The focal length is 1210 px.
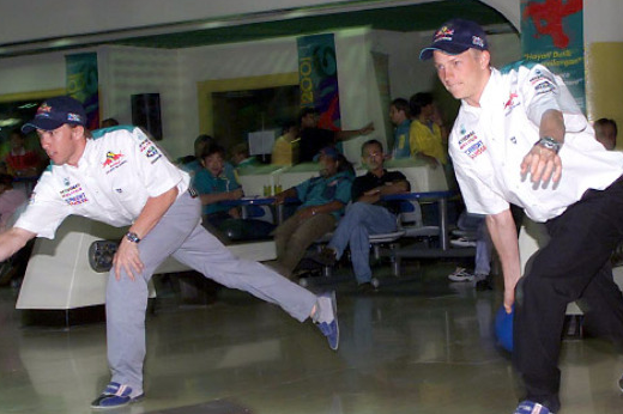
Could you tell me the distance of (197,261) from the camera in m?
5.25

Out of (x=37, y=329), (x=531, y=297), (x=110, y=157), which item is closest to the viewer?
(x=531, y=297)

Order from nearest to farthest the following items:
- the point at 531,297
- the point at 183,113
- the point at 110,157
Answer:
the point at 531,297 < the point at 110,157 < the point at 183,113

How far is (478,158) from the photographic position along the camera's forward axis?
389 cm

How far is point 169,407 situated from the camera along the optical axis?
4.80 meters

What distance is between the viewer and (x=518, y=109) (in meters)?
3.78

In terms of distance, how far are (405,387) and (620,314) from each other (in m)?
1.19

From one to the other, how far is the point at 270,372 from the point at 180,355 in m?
0.83

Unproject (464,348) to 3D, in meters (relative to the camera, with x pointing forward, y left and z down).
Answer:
(5.94, -0.75, 0.70)

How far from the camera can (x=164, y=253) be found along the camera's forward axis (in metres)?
4.87

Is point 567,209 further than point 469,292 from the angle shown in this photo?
No

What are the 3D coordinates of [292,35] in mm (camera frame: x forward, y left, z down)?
(16080, 247, -2288)

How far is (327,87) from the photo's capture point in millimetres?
15739

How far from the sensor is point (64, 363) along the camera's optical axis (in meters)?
6.14

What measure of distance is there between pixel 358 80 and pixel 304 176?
13.9 ft

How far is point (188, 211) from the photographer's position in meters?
4.92

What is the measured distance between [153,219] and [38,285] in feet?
10.3

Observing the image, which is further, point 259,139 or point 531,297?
point 259,139

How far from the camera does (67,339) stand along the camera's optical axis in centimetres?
707

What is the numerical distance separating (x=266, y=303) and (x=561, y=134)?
5109 millimetres

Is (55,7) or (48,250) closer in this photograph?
(48,250)

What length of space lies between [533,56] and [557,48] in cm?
20

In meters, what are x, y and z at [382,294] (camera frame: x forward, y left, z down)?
(8.71, -0.51, 0.63)
